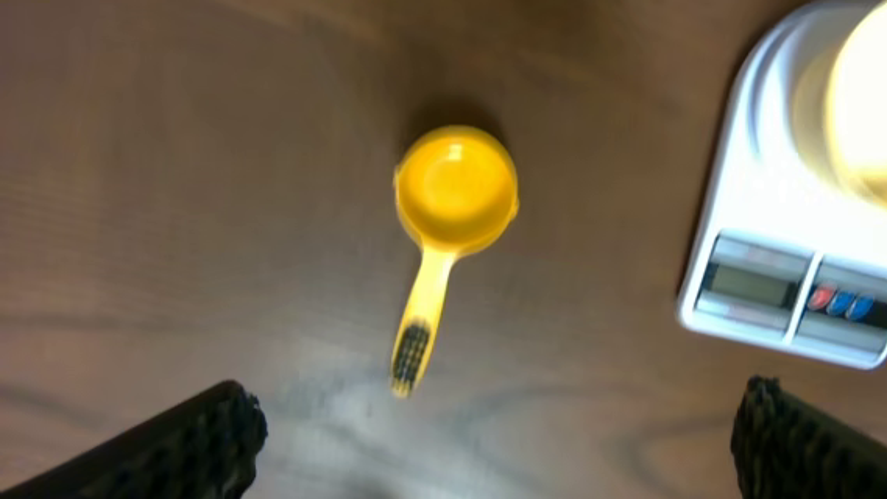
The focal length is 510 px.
If you had to point to where the white kitchen scale seen at column 805, row 262 isn't, would you point right or left of centre? Format: JSON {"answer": "left"}
Sliding the white kitchen scale seen at column 805, row 262 straight sideways out of the frame, which way is the shorter trip, right or left? Format: JSON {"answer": "right"}
